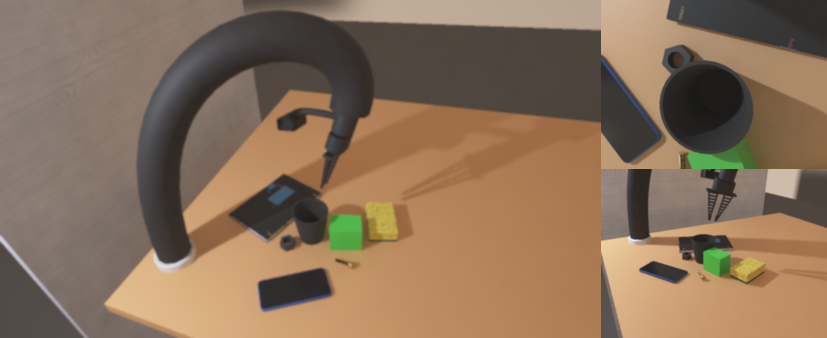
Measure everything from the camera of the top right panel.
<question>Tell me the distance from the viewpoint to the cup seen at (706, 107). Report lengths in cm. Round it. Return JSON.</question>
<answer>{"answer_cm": 27}</answer>
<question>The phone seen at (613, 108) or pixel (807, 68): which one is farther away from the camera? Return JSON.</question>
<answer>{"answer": "phone seen at (613, 108)"}</answer>
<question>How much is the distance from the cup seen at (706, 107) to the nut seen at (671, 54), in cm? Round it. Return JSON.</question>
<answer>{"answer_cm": 8}</answer>
